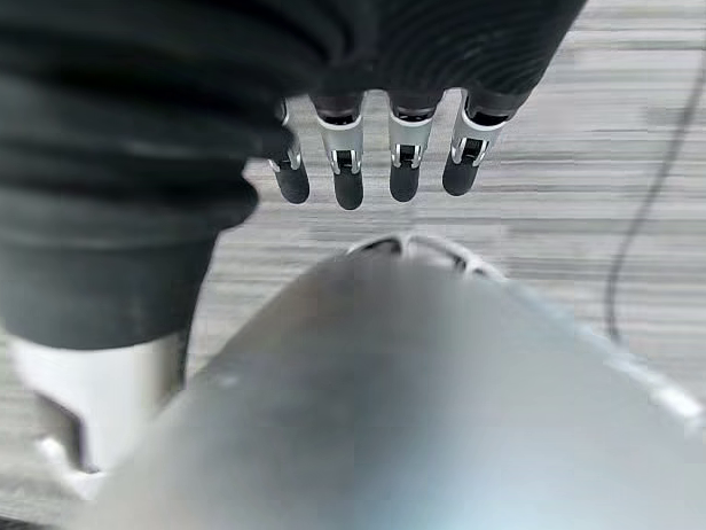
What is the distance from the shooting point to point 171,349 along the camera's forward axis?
0.196ft

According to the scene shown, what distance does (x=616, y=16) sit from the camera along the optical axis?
0.64m

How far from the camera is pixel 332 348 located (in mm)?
90

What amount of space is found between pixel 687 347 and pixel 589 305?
0.15 m

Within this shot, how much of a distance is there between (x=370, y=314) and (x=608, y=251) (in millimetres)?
628

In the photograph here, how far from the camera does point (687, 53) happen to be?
61.3 cm

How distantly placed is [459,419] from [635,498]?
0.05 m

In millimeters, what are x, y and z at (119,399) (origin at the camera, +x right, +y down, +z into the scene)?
(-40, 23, 59)

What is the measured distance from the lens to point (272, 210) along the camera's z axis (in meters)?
0.66

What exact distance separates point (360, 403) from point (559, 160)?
666 millimetres

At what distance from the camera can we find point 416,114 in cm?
14.5

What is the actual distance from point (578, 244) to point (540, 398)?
0.60 meters

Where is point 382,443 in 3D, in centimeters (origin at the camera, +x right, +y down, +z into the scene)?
(0.5, 3.0, 6.1)

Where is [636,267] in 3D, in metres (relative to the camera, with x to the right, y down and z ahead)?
(0.443, 0.005, 0.586)

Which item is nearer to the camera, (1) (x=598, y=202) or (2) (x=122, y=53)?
(2) (x=122, y=53)

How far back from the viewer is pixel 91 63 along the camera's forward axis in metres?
0.04

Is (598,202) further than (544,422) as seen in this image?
Yes

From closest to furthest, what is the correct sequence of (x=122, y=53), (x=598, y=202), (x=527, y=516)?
(x=122, y=53), (x=527, y=516), (x=598, y=202)

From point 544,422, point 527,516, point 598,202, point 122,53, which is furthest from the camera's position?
point 598,202

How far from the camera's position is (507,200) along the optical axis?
615mm

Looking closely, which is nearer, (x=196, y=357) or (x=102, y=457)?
(x=102, y=457)

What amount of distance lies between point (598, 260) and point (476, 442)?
25.25 inches

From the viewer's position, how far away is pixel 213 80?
43mm
